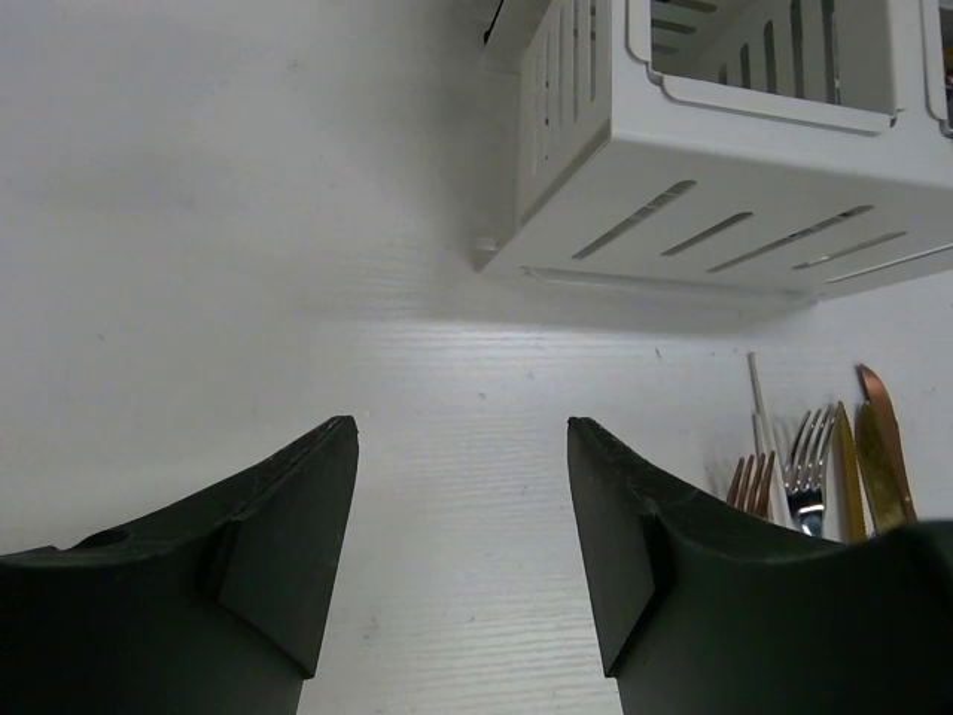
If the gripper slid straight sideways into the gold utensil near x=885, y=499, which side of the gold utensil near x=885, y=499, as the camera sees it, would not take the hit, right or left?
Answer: Right
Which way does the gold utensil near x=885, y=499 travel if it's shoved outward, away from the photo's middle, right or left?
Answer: Right
